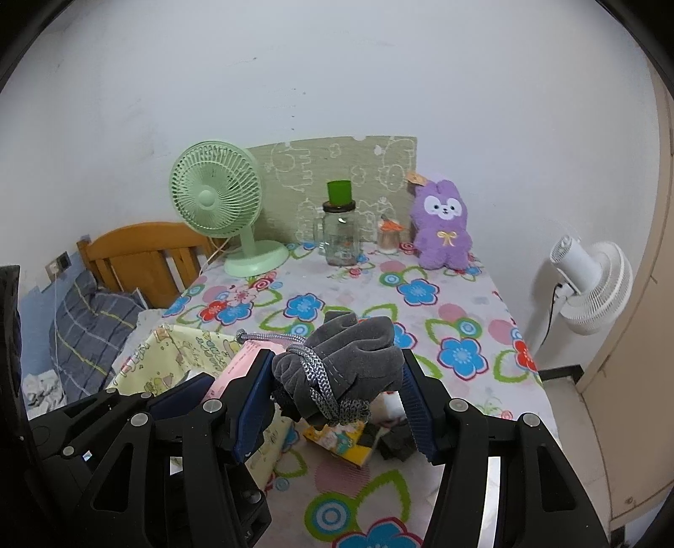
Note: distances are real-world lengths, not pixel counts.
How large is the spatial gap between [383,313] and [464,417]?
15.03 inches

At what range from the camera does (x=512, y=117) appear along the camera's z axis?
0.441 metres

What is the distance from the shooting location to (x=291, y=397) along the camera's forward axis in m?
0.098

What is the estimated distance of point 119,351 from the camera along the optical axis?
0.668m

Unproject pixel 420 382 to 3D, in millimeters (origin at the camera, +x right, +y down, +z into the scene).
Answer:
(32, 35, 90)

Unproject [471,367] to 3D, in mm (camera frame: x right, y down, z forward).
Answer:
(197, 113, 327)

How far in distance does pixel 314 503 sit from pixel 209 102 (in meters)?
0.873

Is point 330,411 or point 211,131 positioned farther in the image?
point 211,131

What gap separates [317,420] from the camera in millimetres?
95

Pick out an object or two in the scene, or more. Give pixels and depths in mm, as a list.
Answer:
- grey pouch (350, 363): 99 mm

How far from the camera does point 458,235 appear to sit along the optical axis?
0.524 meters

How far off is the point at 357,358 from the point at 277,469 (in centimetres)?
23.1

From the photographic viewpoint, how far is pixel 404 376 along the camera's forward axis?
10.1 centimetres

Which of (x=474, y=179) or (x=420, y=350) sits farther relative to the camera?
(x=474, y=179)

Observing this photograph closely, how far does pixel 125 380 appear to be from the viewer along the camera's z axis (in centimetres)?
22.8

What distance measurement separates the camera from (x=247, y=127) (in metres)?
0.567

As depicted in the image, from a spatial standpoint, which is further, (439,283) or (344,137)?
(344,137)

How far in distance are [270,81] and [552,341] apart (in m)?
1.389
